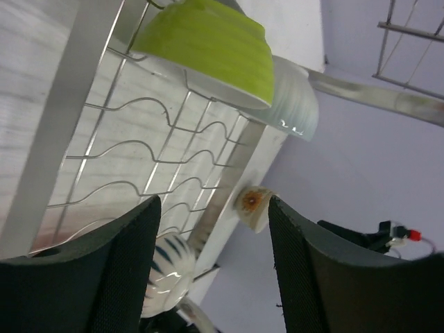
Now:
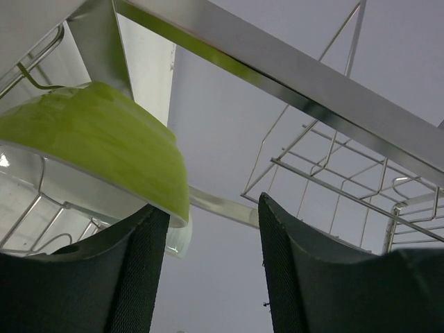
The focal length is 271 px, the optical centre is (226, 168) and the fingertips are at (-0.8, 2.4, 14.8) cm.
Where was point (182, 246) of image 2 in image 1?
[305, 129]
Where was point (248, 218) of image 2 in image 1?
[391, 104]
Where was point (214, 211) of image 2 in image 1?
[347, 98]
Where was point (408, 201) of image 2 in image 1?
out of view
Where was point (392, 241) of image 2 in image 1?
out of view
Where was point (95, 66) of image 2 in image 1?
out of view
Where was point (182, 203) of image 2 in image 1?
[260, 81]
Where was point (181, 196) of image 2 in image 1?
[259, 78]
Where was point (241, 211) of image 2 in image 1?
[380, 97]
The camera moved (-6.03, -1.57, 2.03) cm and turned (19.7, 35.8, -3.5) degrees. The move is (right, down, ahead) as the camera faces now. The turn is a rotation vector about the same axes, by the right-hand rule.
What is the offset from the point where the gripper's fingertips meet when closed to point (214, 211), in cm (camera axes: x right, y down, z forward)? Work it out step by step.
Match in image 1: (347, 98)
Lens distortion: small
Without the rotation = (347, 98) rotated by (-19.7, -35.8, 3.5) degrees = (168, 199)
Shift in x = 168 - 214 = -46 px
Pixels from centre = 168 - 226 = -58 px
Depth = (focal length * move right - pixels from centre * move ahead) / shift = (271 * (-6.03) - (-58) * 2.03) / (-46) = (-1634.13 - (-117.74)) / (-46) = -1516.39 / (-46) = 33.0 cm
Right of the camera = (x - centre x) * depth / focal length = (214 - 226) * 33.0 / 271 = -1.5 cm
Down from the camera = (y - centre y) * depth / focal length = (211 - 168) * 33.0 / 271 = 5.2 cm
From the fingertips = (right, down, depth) - fingertips = (-1.5, 5.2, 33.0) - (-0.8, 2.4, 14.8) = (-0.7, 2.8, 18.2) cm
Between the fingers? no
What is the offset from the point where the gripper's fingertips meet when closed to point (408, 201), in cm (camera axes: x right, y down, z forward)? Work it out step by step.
Match in image 1: out of view, so can't triangulate
Depth ~ 30.4 cm
Right of the camera ~ 20.7 cm
Down from the camera ~ 3.7 cm
From the fingertips = (right, down, depth) - fingertips = (20.7, 3.7, 30.4) - (-0.8, 2.4, 14.8) = (21.5, 1.3, 15.6) cm
Between the fingers? no
